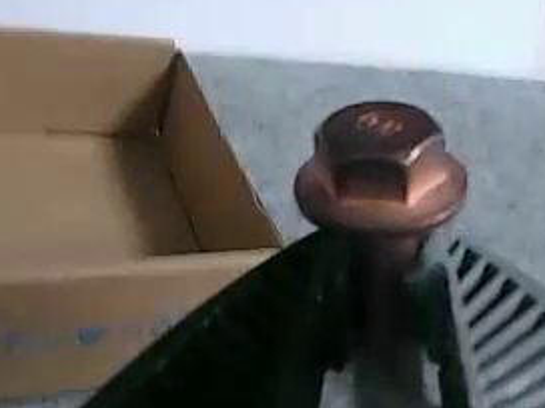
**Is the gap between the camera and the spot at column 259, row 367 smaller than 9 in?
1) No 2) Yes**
2)

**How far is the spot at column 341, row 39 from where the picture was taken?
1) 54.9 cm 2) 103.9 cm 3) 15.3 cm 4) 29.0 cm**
1)

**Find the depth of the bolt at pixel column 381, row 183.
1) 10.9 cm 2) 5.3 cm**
1)

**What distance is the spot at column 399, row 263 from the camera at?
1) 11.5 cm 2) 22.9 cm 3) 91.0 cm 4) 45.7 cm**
1)

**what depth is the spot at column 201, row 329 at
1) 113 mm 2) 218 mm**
1)

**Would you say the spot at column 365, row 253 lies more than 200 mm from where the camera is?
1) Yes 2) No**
2)

